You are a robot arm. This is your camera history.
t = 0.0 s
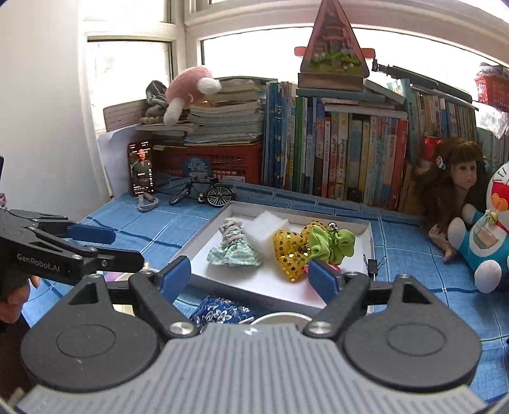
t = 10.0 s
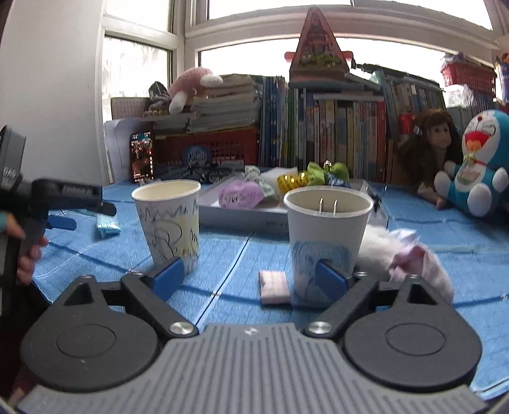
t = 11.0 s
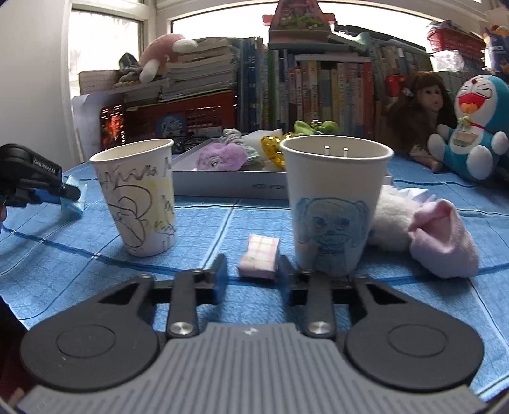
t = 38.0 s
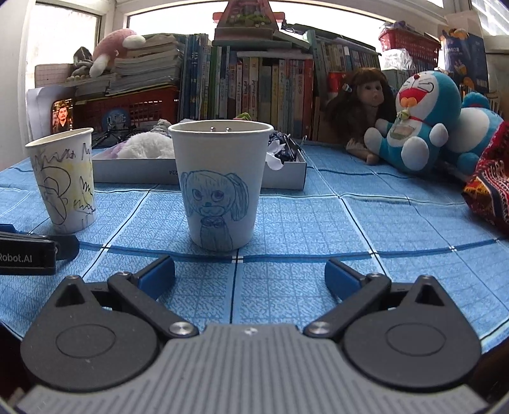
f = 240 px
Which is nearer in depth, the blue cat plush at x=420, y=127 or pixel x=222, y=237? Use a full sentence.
Of the blue cat plush at x=420, y=127 and pixel x=222, y=237, the lower depth value goes to pixel x=222, y=237.

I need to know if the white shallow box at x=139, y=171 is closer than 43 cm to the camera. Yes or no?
yes

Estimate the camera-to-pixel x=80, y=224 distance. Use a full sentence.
Pixel x=80, y=224 is at a depth of 18.6 cm.

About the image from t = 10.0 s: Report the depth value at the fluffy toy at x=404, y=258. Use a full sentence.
Measured from the camera, the fluffy toy at x=404, y=258 is 17.7 cm away.

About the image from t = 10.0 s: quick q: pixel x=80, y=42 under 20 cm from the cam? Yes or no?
no

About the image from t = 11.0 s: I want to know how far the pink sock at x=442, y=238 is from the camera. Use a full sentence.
Looking through the camera, the pink sock at x=442, y=238 is about 12.9 cm away.

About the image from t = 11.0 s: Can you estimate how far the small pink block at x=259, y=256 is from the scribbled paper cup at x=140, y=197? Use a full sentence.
The distance separating the scribbled paper cup at x=140, y=197 and the small pink block at x=259, y=256 is roughly 10.0 cm.

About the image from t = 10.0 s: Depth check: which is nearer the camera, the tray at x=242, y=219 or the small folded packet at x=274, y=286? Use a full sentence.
Of the tray at x=242, y=219 and the small folded packet at x=274, y=286, nearest the camera position is the small folded packet.

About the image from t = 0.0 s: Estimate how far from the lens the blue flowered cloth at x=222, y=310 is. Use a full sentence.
The camera is separated from the blue flowered cloth at x=222, y=310 by 26.9 cm.

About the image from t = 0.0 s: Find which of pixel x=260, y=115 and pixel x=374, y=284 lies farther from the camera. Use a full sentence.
As for pixel x=260, y=115 and pixel x=374, y=284, the farther away is pixel x=260, y=115.

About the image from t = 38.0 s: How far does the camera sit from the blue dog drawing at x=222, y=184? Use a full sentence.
The blue dog drawing at x=222, y=184 lies at roughly 15.0 cm from the camera.

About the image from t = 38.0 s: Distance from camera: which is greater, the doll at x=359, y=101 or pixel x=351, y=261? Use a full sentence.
Of the doll at x=359, y=101 and pixel x=351, y=261, the one farther from the camera is the doll at x=359, y=101.

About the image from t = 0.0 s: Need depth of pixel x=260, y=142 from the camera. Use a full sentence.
Pixel x=260, y=142 has a depth from the camera of 57.7 cm.

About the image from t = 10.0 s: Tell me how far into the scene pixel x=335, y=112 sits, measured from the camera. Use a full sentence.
From the lens, pixel x=335, y=112 is about 60.3 cm away.

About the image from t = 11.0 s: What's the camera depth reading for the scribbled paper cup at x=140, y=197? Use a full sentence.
The depth of the scribbled paper cup at x=140, y=197 is 16.8 cm.

